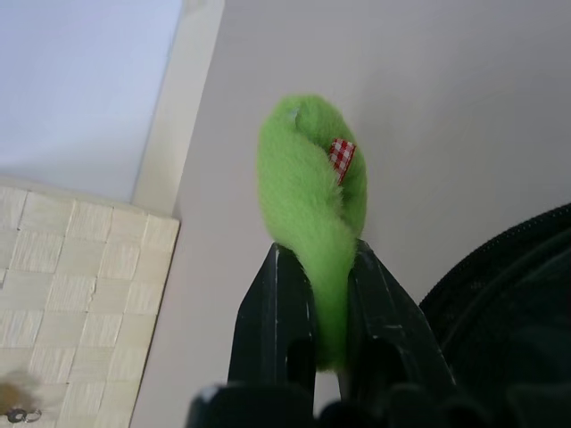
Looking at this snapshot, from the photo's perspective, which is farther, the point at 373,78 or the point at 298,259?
the point at 373,78

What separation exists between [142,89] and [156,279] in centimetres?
31.3

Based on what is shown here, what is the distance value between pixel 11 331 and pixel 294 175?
1.030ft

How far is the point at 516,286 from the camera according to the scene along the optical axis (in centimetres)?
10.2

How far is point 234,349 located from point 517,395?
1.77 inches

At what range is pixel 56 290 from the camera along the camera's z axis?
0.947 ft

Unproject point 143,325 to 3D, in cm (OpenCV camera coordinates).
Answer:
(-13.8, 10.8, 34.0)

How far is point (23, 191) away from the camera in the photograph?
0.862 feet

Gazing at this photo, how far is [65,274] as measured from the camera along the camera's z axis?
0.290m

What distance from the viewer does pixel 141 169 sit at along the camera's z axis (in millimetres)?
530

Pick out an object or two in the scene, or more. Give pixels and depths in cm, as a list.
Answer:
- fuzzy green tag [310, 201]: 7.2 cm

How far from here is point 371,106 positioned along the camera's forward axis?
0.184m

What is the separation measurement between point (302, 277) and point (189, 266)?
0.269 meters

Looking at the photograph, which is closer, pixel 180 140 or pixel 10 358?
pixel 10 358

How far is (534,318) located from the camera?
0.095m

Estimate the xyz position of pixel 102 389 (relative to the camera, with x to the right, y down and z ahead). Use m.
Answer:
(-0.172, 0.164, 0.327)

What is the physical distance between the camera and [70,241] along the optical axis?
0.287 meters

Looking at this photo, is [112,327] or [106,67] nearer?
[112,327]
